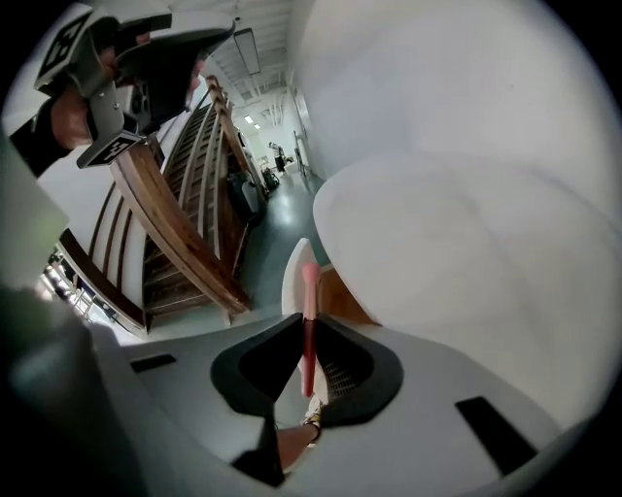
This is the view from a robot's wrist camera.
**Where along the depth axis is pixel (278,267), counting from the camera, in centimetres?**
Close to 135.5 cm.

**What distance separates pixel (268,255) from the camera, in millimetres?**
That's 1526 mm.

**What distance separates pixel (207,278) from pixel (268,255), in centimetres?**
Best guess: 78.6 cm.

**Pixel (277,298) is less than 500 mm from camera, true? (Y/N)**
N.

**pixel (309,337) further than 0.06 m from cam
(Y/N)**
Y.

